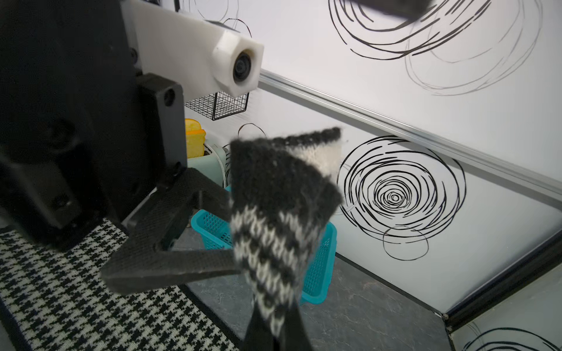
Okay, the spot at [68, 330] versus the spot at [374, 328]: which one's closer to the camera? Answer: the spot at [68, 330]
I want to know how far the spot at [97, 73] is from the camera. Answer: 6.4 cm
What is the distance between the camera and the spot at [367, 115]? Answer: 50.2 cm
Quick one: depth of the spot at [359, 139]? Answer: 55.6 cm
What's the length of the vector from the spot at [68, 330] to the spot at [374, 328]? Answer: 64.9 cm
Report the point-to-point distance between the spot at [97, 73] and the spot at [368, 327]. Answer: 65.7 cm
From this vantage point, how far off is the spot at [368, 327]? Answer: 50.0 cm
